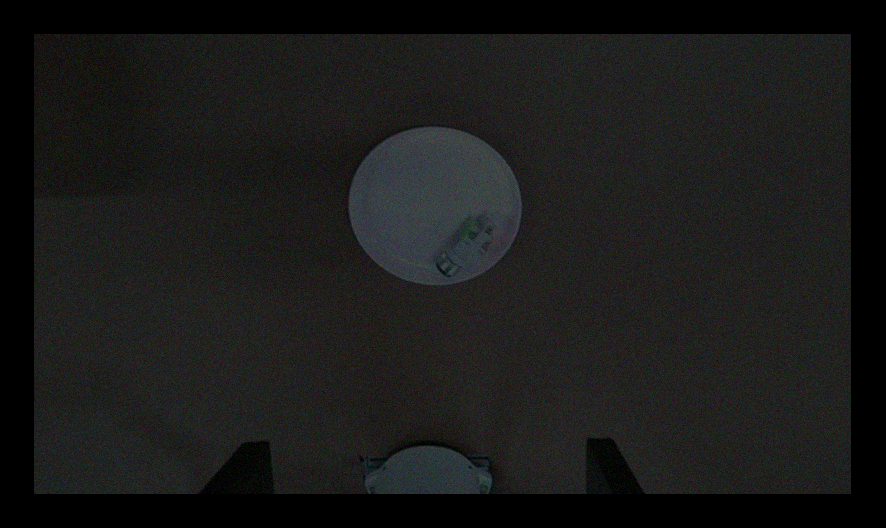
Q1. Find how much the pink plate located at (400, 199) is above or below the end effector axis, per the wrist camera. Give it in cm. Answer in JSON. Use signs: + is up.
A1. {"up_cm": 7}

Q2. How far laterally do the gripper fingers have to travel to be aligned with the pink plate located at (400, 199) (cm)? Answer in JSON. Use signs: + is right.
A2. {"right_cm": -5}

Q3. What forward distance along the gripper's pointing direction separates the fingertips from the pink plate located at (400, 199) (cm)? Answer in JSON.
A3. {"result_cm": 42}

